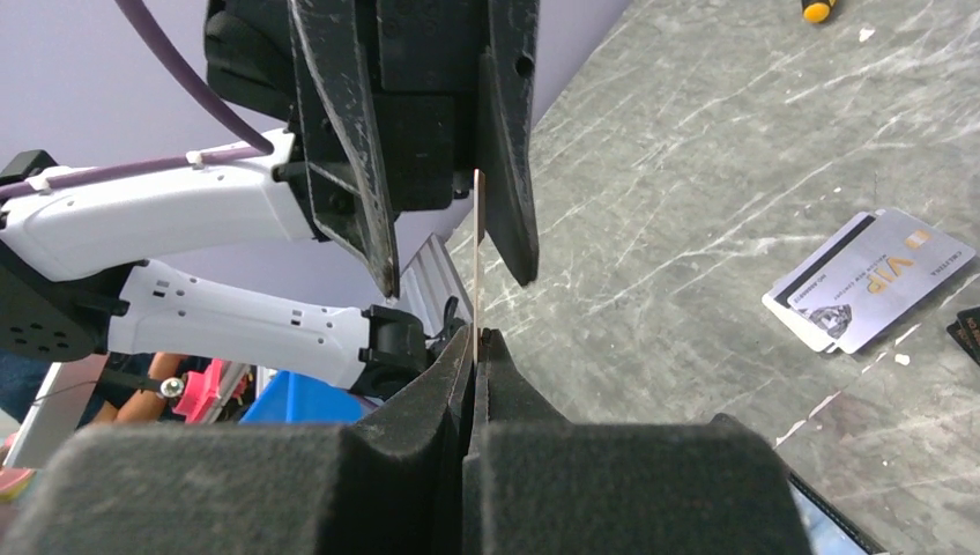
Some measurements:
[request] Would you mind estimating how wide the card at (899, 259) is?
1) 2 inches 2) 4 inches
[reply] 1
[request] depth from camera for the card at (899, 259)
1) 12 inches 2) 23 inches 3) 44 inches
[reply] 1
